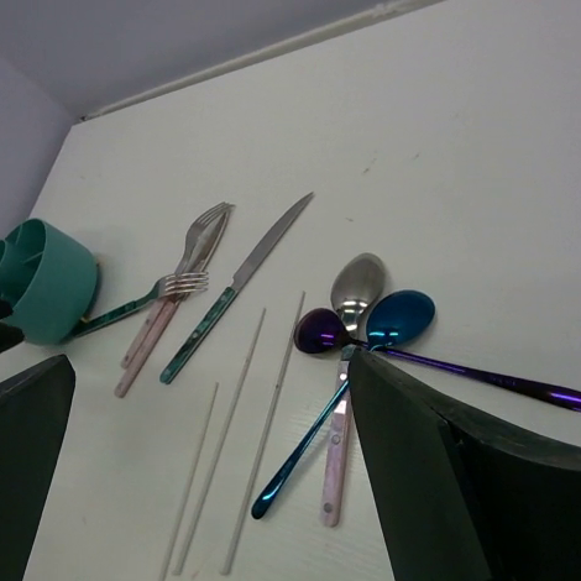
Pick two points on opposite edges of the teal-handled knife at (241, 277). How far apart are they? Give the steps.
Physical size ≈ 22.4 cm
Edges: (162, 381), (303, 196)
Size in the image = √((303 - 162)² + (381 - 196)²) = 233 px
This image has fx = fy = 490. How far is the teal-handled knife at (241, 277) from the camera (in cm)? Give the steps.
Distance from the camera = focal length × physical size / size in the image = 490 × 22.4 / 233 = 47.1 cm
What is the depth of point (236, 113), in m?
0.600
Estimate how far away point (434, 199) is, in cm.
38.1
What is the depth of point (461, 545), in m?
0.079
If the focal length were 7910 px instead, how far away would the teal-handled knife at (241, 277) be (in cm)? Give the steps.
Distance from the camera = focal length × physical size / size in the image = 7910 × 22.4 / 233 = 760.4 cm
